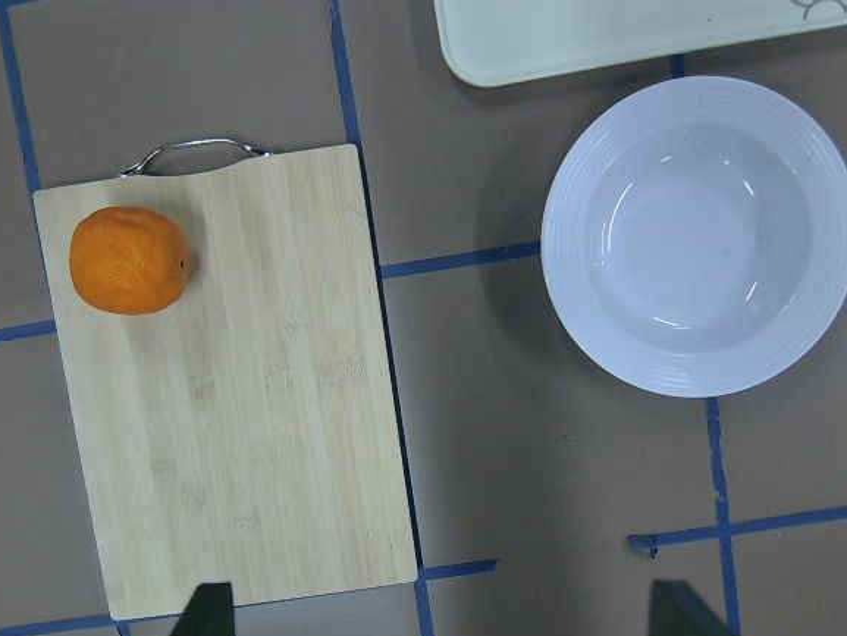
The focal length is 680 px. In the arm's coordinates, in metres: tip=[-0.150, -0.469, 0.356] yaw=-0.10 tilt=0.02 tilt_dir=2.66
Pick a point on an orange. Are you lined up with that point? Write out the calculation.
Orange: at (129, 253)
Going straight down, the gripper lands at: (406, 383)
Error right in the picture ≈ -0.181 m
Error up in the picture ≈ 0.095 m
Picture right, in the arm's axes = (cos(yaw), sin(yaw)) = (cos(-0.10), sin(-0.10)) = (0.995, -0.100)
Picture up, in the arm's axes = (-sin(yaw), cos(yaw)) = (0.100, 0.995)
Move = error right × picture right + error up × picture up = -0.181 × (0.995, -0.100) + 0.095 × (0.100, 0.995) = (-0.171, 0.113) m
Target = tip + move = (-0.150, -0.469) + (-0.171, 0.113) = (-0.321, -0.356) m
Distance to move = √((-0.171)² + 0.113²) = 0.205 m
Lined up (within 0.02 m)? 0.205 ≥ 0.02, so no
